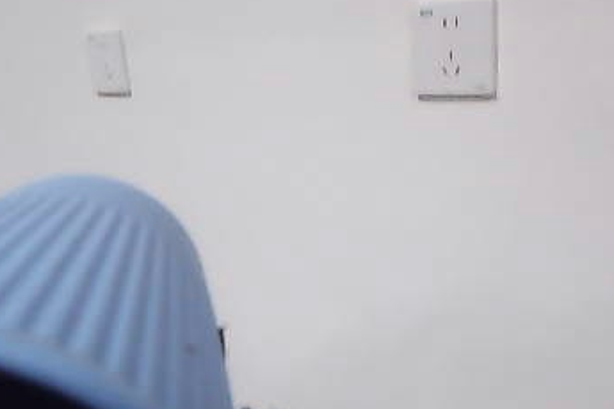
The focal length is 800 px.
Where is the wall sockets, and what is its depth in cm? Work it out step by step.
Location: (456, 43)
Endpoints: (412, 48), (497, 48)
Size in pixels = 497 - 412 = 85 px
Physical size: about 8.2 cm
Depth = focal length * physical size / size in pixels = 800 * 8.2 / 85 = 77.2 cm
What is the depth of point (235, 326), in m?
1.075
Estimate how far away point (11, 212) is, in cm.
14.8
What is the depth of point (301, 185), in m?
0.910
